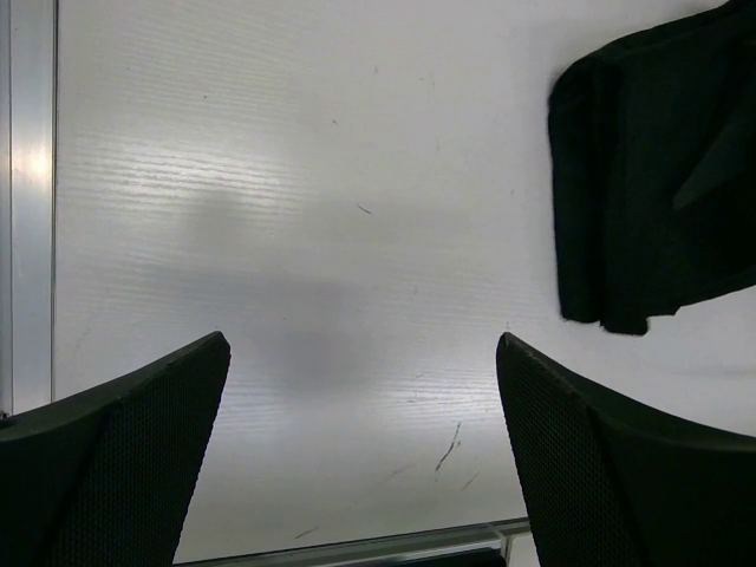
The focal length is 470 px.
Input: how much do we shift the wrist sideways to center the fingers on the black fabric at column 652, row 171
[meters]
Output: 0.204 to the right
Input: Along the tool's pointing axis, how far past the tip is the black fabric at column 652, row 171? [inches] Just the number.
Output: 7.8
